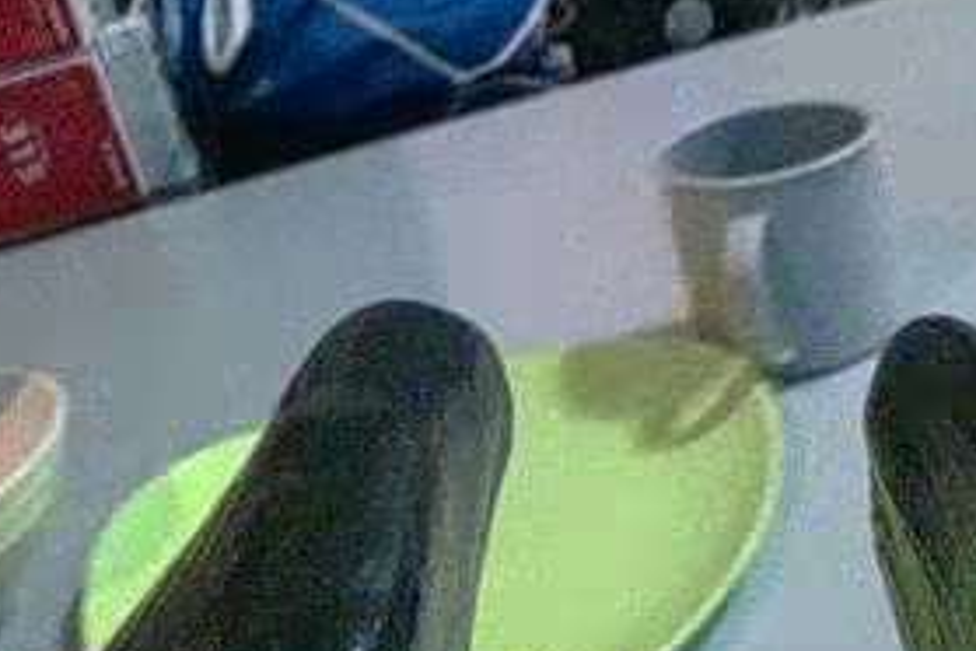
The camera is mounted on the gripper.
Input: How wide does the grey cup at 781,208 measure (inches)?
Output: 2.9 in.
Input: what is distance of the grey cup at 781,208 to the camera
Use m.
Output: 0.468 m.
